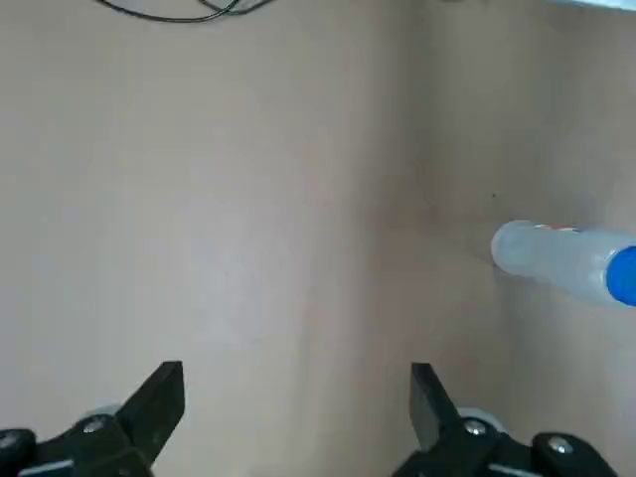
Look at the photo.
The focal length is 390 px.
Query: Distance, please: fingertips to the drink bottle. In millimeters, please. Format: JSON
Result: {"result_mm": 412}
